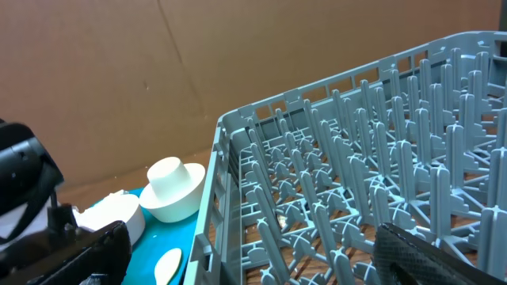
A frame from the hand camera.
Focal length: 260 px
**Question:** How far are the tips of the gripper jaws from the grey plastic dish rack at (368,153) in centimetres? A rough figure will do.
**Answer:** Close to 33 cm.

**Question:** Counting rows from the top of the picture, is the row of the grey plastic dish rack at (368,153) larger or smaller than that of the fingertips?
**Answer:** The row number is smaller for the grey plastic dish rack at (368,153).

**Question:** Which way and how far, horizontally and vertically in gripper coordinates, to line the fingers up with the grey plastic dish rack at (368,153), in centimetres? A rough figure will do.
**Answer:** Move the gripper 17 cm to the right and 10 cm down.

